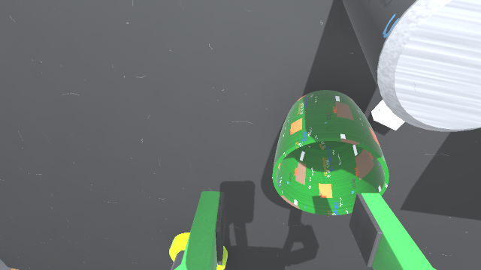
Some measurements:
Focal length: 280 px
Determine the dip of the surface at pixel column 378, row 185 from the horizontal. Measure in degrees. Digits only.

89

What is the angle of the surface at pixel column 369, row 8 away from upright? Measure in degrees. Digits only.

0

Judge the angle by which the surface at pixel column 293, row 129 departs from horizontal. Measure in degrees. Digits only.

88

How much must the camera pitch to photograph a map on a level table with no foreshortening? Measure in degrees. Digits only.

40

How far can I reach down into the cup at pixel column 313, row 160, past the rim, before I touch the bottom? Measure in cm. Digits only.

6.9

